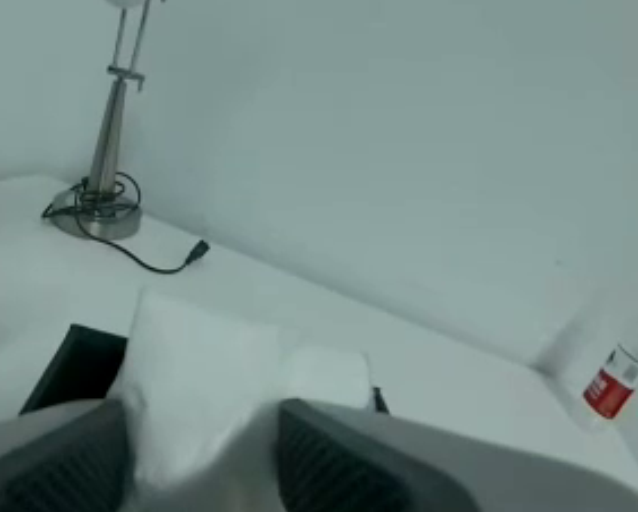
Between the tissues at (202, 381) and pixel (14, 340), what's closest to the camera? That's the tissues at (202, 381).
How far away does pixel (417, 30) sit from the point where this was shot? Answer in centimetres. Depth: 46.7 centimetres.
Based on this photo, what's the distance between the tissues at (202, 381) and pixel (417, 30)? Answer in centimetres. Just about 54.8 centimetres.
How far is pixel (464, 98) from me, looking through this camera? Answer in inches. 19.2 inches from the camera.
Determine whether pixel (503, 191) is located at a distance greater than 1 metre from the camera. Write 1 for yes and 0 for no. 0
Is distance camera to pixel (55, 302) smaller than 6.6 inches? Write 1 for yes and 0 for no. 0
